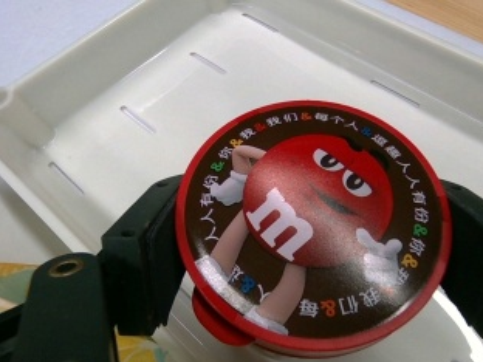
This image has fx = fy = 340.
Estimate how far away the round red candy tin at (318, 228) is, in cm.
8.4
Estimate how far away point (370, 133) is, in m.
0.10
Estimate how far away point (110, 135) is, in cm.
21.0
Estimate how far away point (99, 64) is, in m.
0.21
